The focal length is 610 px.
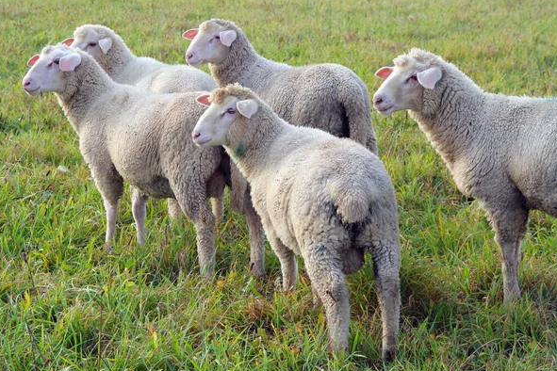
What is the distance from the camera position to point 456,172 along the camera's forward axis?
145 inches

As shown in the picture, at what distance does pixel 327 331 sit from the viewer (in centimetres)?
298

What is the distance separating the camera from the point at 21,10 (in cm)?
1130

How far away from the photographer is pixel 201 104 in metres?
3.81

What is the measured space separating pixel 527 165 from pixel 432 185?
151 centimetres

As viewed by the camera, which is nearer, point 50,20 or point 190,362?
point 190,362

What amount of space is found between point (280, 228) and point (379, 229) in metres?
0.56

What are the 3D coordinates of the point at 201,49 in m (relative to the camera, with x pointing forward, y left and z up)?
(5.15, 0.65, 1.15)

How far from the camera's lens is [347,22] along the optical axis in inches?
429

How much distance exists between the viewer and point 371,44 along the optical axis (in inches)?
348

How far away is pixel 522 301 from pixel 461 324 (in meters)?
0.37

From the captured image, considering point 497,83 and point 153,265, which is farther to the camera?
point 497,83

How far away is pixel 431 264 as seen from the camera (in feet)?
12.1

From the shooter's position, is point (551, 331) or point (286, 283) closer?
point (551, 331)

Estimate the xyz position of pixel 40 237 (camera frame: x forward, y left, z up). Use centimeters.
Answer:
(397, 155, -34)

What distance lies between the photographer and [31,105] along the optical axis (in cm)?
656

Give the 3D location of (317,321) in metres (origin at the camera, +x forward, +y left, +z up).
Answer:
(3.17, -0.20, -0.71)

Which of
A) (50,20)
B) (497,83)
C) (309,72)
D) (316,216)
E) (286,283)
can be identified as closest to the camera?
(316,216)

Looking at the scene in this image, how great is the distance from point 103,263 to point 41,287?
455 mm

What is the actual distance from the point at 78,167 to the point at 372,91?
10.6 ft

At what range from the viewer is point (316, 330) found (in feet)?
9.97

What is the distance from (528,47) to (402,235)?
227 inches

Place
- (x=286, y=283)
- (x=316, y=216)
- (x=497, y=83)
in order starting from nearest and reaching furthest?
1. (x=316, y=216)
2. (x=286, y=283)
3. (x=497, y=83)
